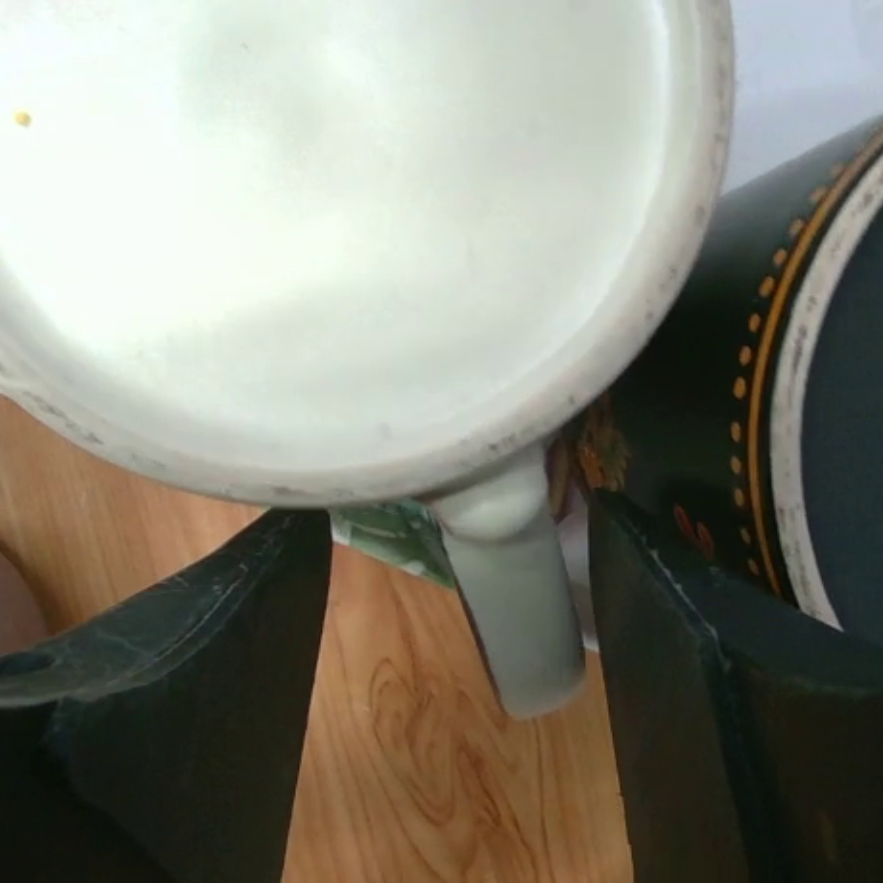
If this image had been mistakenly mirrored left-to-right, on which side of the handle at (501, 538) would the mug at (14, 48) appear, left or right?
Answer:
right
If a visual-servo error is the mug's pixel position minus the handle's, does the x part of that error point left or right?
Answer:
left
